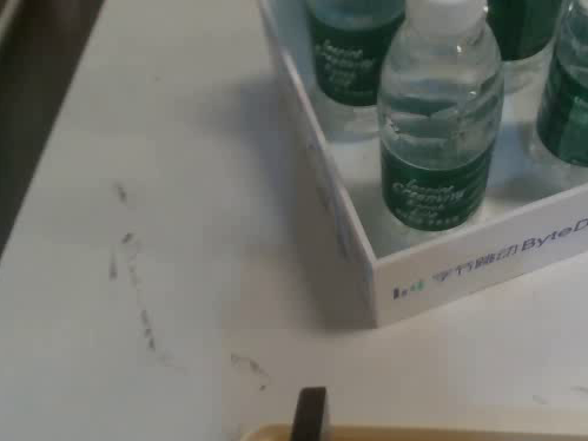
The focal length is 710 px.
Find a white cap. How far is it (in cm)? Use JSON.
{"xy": [436, 17], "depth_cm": 28.2}
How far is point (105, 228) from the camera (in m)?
0.46
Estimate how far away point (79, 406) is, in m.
0.40
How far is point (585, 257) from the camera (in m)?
0.43
